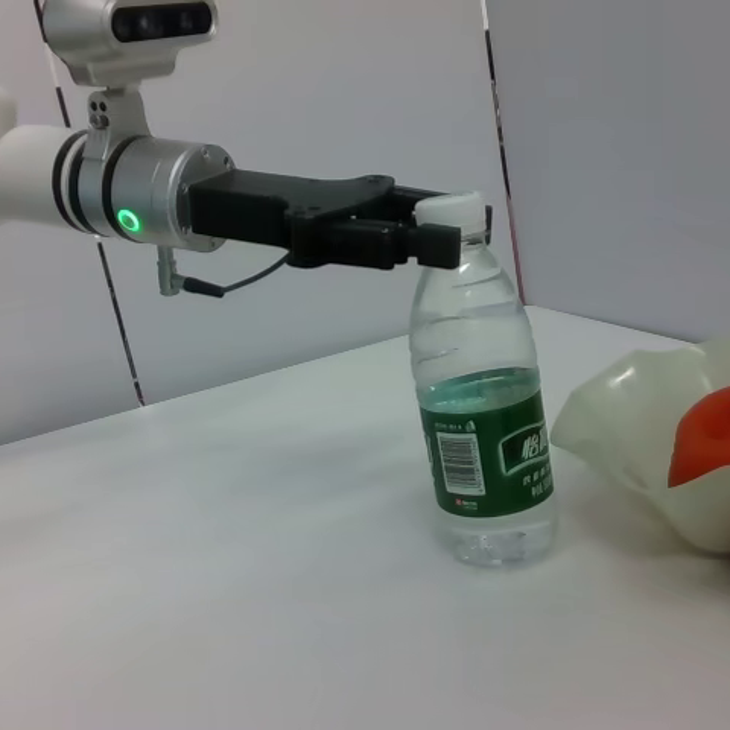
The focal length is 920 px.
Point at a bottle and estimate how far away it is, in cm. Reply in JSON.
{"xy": [473, 350], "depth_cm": 42.1}
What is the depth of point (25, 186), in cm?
49.0
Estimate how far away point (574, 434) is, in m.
0.48
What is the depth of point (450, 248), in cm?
40.6
